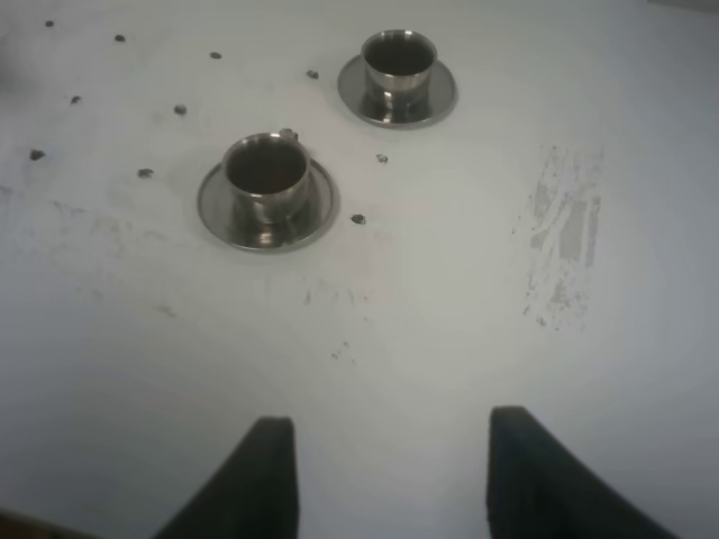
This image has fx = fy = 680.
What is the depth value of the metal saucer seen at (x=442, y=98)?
It's 21.7 inches away.
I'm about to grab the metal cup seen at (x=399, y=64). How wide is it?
About 2.0 inches, judging by the image.
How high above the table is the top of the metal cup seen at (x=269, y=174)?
Its top is 1.7 inches up.
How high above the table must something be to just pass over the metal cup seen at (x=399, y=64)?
Its top is 1.6 inches up.
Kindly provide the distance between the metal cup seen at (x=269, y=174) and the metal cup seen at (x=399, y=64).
It comes to 5.9 inches.
